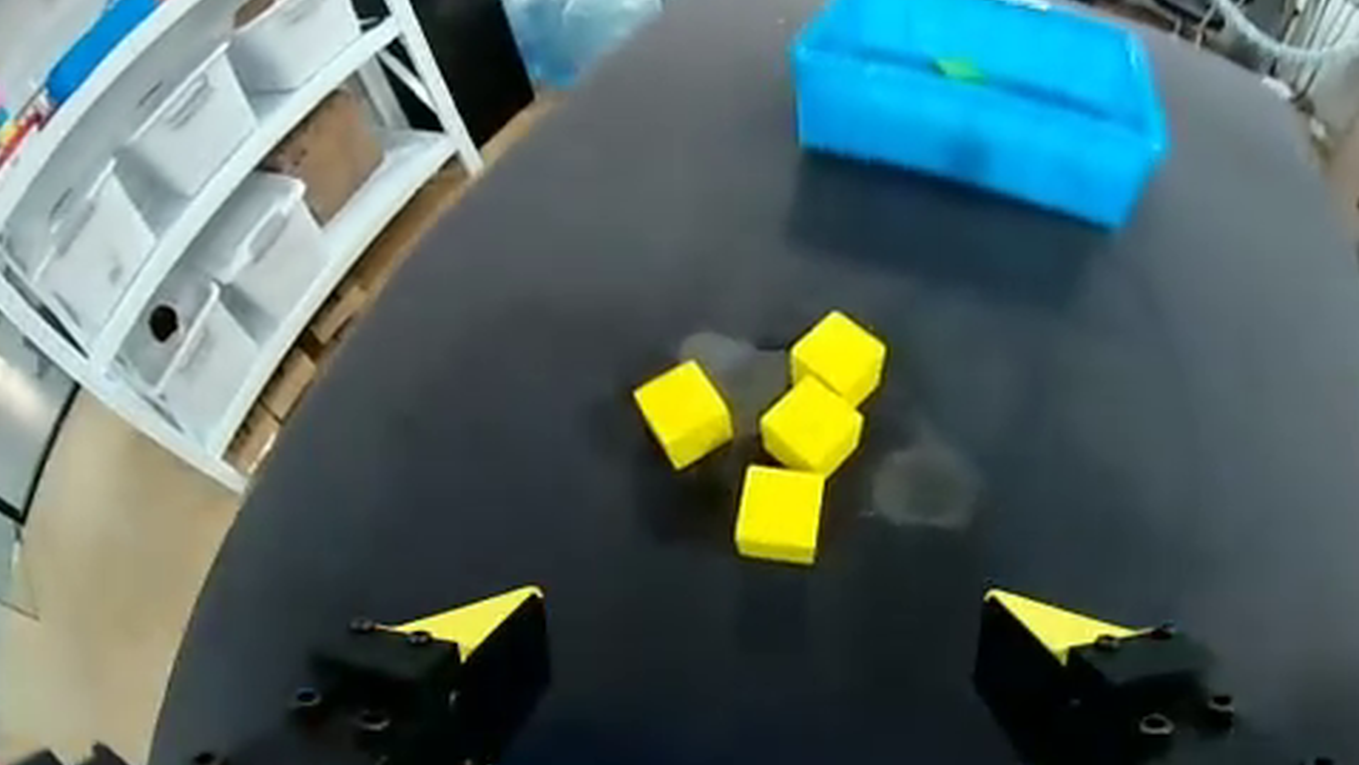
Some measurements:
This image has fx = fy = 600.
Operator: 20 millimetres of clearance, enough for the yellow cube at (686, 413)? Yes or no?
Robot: No.
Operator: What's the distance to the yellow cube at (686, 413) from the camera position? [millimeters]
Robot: 248
